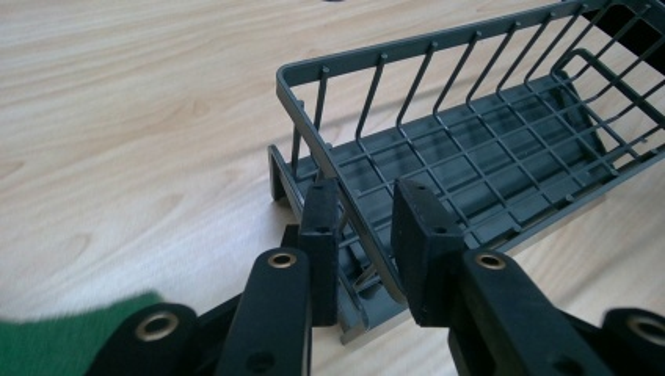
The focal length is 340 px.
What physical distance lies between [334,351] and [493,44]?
12.16 inches

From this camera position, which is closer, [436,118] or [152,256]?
[152,256]

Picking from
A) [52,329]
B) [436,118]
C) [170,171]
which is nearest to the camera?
[52,329]

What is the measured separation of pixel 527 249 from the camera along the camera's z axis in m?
0.221

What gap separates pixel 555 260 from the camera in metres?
0.220

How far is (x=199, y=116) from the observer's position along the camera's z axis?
23.2 cm

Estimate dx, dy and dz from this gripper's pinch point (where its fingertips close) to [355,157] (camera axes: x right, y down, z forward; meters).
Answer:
(0.004, -0.026, 0.090)

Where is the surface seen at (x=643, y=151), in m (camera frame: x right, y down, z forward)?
(0.261, -0.031, 0.284)

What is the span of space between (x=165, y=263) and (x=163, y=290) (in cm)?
1.4

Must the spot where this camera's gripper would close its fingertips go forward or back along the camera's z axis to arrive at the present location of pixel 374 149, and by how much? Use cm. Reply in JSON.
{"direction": "forward", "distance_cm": 10.0}

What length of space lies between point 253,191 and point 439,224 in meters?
0.152

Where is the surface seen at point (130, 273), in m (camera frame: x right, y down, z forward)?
(-0.106, 0.045, 0.177)

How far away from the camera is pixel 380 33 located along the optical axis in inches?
12.08

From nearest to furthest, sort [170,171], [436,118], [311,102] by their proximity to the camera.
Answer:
[170,171] → [436,118] → [311,102]

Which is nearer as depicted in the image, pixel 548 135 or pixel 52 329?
pixel 52 329

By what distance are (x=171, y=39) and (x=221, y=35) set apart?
0.038m

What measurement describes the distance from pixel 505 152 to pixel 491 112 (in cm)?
4.0

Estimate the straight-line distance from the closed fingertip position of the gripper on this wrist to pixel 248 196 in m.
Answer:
0.113

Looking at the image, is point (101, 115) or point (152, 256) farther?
point (101, 115)

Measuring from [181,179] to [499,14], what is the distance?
352 mm

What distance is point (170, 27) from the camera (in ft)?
0.886

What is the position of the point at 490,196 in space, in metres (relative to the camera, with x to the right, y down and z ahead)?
(0.100, 0.005, 0.215)

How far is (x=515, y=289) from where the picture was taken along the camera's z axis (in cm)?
6.1

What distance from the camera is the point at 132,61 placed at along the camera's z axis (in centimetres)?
24.6

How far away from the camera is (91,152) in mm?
207

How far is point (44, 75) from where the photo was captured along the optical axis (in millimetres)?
229

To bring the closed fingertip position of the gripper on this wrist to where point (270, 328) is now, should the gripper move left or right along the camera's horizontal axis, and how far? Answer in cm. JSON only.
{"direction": "left", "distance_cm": 1.9}
